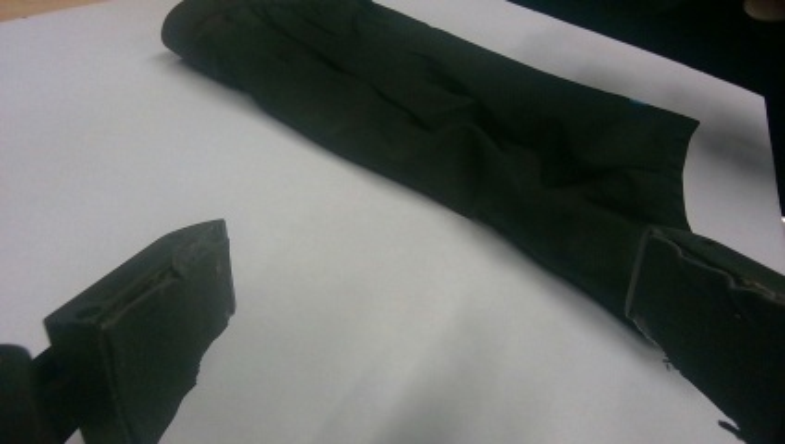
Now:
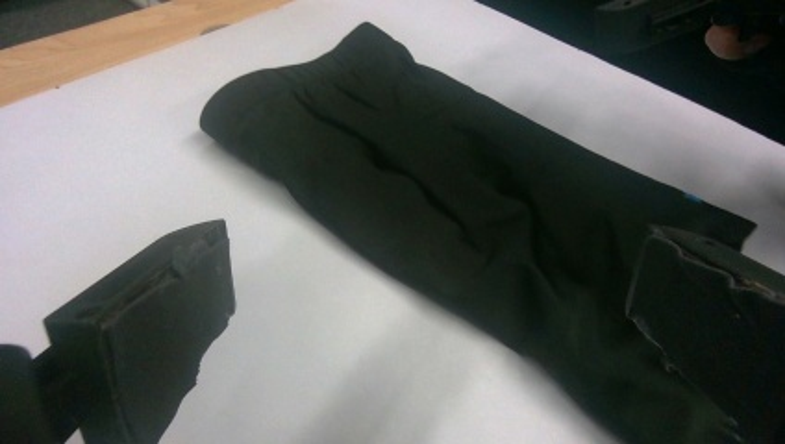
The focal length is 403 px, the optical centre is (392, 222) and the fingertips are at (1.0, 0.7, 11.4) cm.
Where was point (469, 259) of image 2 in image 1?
[418, 133]
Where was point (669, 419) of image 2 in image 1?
[611, 244]
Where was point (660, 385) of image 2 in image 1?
[602, 214]
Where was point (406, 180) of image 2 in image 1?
[364, 88]
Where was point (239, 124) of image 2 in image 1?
[198, 31]
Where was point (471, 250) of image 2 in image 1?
[420, 129]
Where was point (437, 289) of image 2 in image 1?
[385, 156]
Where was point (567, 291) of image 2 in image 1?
[510, 147]
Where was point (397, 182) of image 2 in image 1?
[355, 89]
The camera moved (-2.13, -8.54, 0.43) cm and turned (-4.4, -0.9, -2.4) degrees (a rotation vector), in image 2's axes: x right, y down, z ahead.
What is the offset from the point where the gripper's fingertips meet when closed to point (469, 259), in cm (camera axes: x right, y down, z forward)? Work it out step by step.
Same point in image 1: (418, 133)
Lens distortion: small
Without the rotation = (418, 133) rotated by (4.4, 0.9, 2.4) degrees = (429, 101)
Parallax in y = 101 - 259 = -158 px
Pixels from centre = 101 - 222 = -121 px
Depth = (focal length * move down - pixels from centre * move ahead) / parallax = (403 * (-8.54) - (-121) * 0.43) / (-158) = (-3441.62 - (-52.03)) / (-158) = -3389.59 / (-158) = 21.5 cm
Right of the camera = (x - centre x) * depth / focal length = (469 - 392) * 21.5 / 403 = 4.1 cm
Down from the camera = (y - centre y) * depth / focal length = (259 - 222) * 21.5 / 403 = 2.0 cm
From the fingertips = (right, down, depth) - fingertips = (4.1, 2.0, 21.5) - (1.0, 0.7, 11.4) = (3.1, 1.3, 10.1) cm
If I closed now, would that point be between the fingertips? no
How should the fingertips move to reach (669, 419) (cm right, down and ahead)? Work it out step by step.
Same point in image 1: (611, 244)
Lens distortion: small
Without the rotation = (611, 244) rotated by (4.4, 0.9, 2.4) degrees = (618, 222)
Parallax in y = 222 - 419 = -197 px
Pixels from centre = 222 - 222 = 0 px
Depth = (focal length * move down - pixels from centre * move ahead) / parallax = (403 * (-8.54) - 0 * 0.43) / (-197) = (-3441.62 - 0) / (-197) = -3441.62 / (-197) = 17.5 cm
Right of the camera = (x - centre x) * depth / focal length = (669 - 392) * 17.5 / 403 = 12.0 cm
Down from the camera = (y - centre y) * depth / focal length = (419 - 222) * 17.5 / 403 = 8.6 cm
From the fingertips = (right, down, depth) - fingertips = (12.0, 8.6, 17.5) - (1.0, 0.7, 11.4) = (11.0, 7.9, 6.1) cm
If I closed now, would that point be between the fingertips? no
